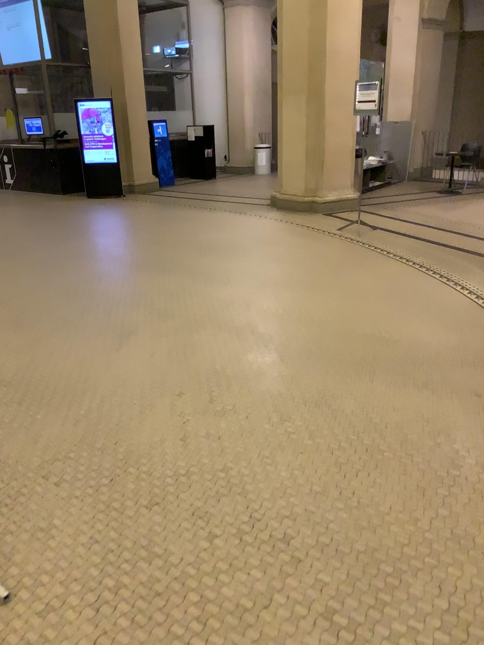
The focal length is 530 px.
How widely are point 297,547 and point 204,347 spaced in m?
1.86

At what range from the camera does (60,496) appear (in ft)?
7.31

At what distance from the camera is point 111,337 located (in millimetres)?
3824

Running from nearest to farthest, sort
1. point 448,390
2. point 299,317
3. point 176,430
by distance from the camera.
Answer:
point 176,430, point 448,390, point 299,317

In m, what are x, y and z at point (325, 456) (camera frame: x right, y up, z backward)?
(0.39, -0.64, -2.45)

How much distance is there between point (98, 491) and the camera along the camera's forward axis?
2254 mm

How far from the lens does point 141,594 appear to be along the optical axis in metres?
1.76

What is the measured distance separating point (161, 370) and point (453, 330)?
6.73 feet

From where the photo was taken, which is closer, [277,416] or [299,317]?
[277,416]

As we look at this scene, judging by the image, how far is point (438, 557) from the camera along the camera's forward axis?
6.17 ft

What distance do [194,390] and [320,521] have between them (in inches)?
48.5

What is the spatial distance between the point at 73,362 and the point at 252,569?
2.04 m

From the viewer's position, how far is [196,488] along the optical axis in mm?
2256

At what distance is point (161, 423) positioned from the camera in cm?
276

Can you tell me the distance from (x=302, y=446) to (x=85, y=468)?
1.00m

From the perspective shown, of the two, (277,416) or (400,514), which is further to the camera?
(277,416)

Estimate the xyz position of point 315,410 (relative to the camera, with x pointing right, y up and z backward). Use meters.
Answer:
(0.39, -0.50, -2.83)

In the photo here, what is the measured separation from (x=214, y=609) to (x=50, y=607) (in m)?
0.53

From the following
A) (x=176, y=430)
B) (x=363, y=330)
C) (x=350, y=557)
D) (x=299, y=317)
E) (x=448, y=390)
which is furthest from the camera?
(x=299, y=317)

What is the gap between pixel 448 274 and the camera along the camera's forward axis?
4.93 meters

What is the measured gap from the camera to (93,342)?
375 centimetres

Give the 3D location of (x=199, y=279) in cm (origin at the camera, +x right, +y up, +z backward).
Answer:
(-39, 33, -500)
